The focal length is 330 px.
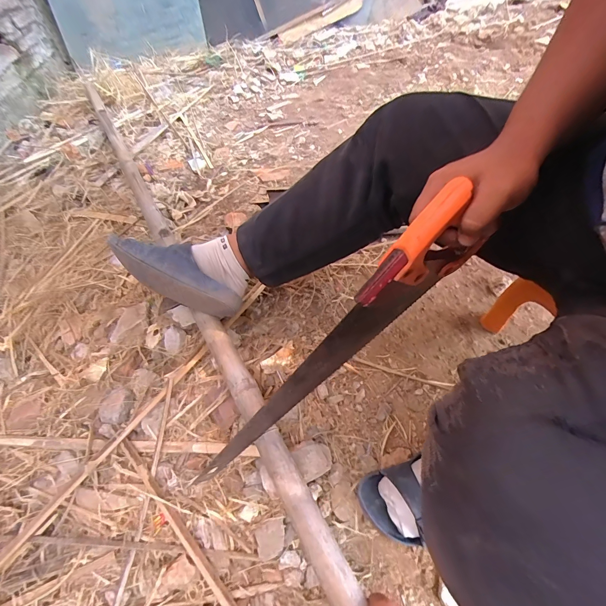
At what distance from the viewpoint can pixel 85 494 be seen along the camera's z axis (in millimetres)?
528

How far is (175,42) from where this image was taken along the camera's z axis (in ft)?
6.893

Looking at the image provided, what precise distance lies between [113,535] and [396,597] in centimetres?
41.9

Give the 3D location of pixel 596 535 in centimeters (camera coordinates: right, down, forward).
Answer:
(11.4, 9.0, 12.7)

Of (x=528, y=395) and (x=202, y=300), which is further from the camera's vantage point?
(x=202, y=300)

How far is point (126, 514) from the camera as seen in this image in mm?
511

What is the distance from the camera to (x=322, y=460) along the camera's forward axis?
1.605 feet

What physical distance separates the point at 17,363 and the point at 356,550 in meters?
0.757

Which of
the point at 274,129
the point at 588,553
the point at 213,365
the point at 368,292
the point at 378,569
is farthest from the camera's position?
the point at 274,129

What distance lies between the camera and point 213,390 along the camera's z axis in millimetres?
606

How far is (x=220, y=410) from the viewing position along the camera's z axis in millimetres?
580

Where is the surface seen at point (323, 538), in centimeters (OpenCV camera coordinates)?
(2.6, 29.1, 40.4)

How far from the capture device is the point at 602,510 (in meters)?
0.129

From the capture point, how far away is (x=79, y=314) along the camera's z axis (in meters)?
0.745

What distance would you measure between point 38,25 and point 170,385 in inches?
94.89

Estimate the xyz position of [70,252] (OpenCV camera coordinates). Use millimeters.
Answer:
(-625, -136, 878)

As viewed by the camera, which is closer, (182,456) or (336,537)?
(336,537)

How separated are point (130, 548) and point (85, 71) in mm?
2164

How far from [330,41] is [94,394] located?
225.7cm

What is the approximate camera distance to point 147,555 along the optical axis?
1.556 feet

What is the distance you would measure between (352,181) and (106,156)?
1123 millimetres

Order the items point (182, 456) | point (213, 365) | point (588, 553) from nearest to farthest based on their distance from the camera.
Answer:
point (588, 553)
point (182, 456)
point (213, 365)
